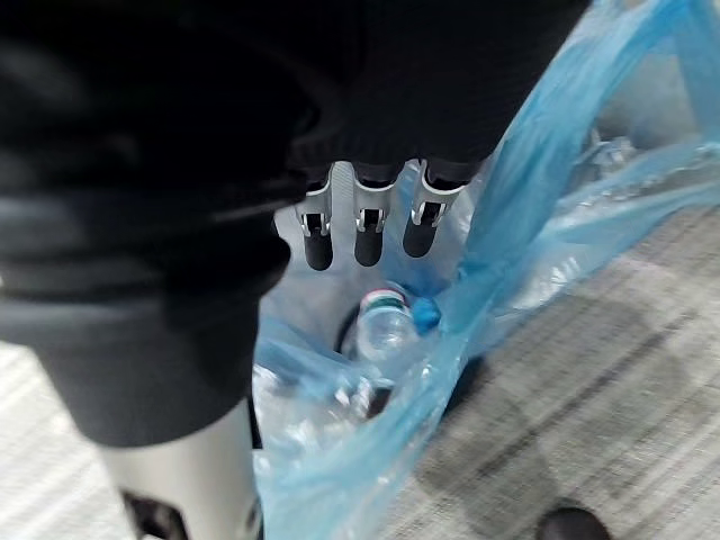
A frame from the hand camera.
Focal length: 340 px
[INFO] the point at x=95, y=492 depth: 46 cm
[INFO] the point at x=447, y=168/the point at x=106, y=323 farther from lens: The point at x=447, y=168
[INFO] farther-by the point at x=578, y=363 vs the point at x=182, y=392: 31 cm
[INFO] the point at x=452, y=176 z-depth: 11 cm
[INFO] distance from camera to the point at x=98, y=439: 6 cm
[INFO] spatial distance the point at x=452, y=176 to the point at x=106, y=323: 10 cm
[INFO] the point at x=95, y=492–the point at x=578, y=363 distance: 63 cm
